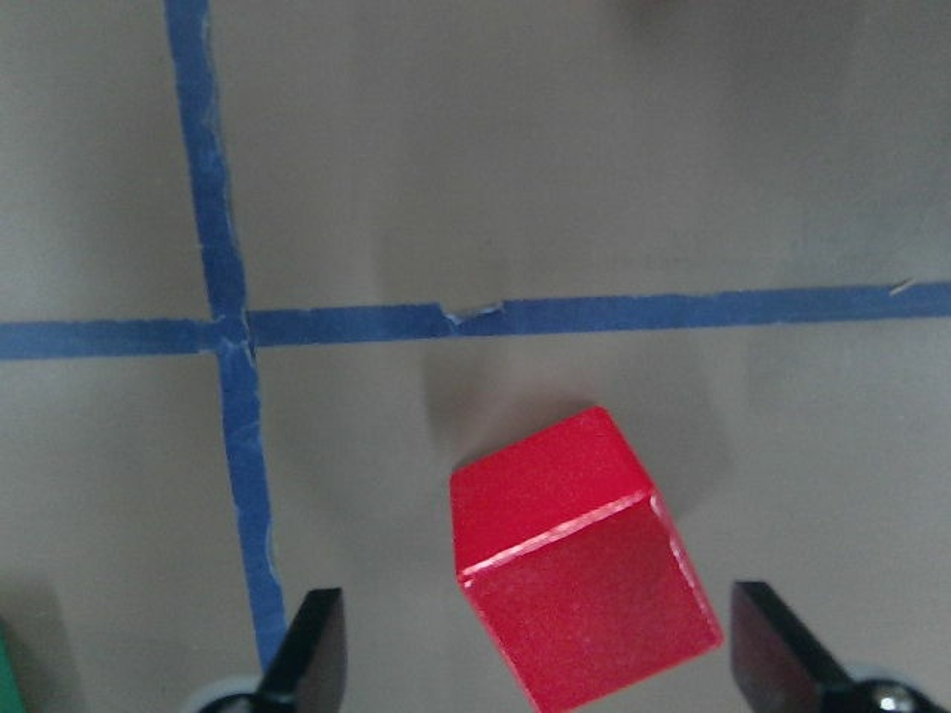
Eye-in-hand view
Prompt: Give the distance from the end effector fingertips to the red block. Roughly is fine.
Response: 14 mm.

